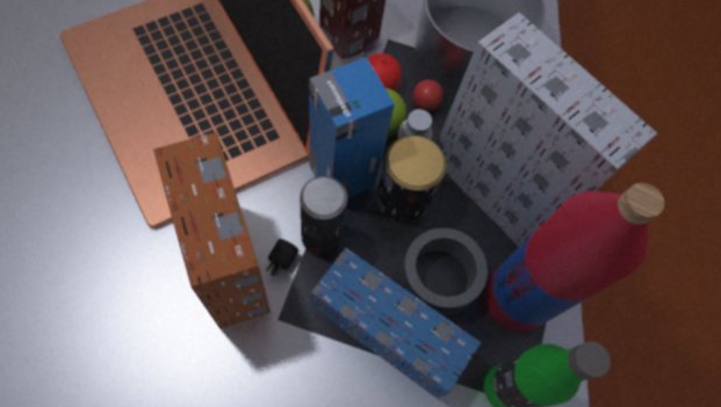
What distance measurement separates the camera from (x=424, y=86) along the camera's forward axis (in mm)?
835

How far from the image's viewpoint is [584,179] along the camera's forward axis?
60.6 centimetres

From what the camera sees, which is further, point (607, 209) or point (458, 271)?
point (458, 271)

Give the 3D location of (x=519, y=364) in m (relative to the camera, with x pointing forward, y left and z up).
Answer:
(0.600, -0.163, -0.166)

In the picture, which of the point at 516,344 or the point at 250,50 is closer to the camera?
the point at 516,344

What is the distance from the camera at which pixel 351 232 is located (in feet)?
2.56

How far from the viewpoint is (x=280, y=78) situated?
2.572ft

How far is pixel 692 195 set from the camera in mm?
1857

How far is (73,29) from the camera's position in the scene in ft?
2.83

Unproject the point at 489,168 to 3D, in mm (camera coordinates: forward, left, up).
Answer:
(734, -159, 43)

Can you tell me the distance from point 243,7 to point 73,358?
0.50m

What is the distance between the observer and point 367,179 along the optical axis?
77.4cm

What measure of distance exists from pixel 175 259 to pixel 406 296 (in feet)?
0.99

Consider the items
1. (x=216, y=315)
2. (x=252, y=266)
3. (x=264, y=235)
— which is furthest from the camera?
(x=264, y=235)

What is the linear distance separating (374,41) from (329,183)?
345mm

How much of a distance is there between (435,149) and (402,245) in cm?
14.2

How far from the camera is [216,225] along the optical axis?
566mm
